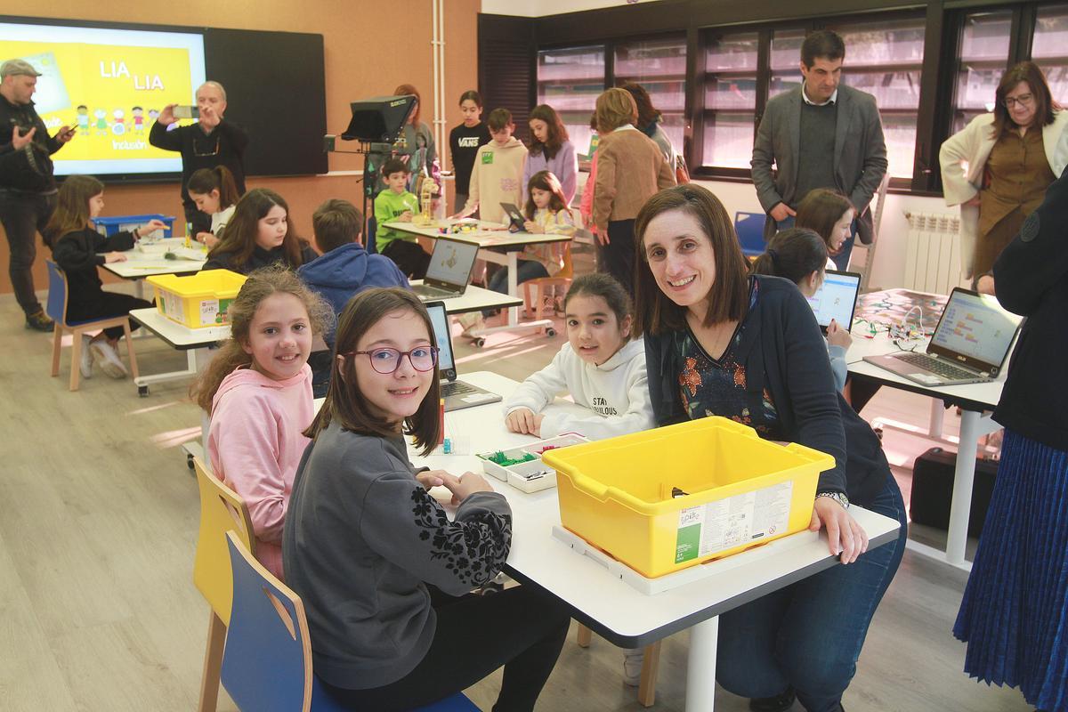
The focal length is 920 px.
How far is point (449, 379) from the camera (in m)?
2.869
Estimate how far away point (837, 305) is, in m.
3.506
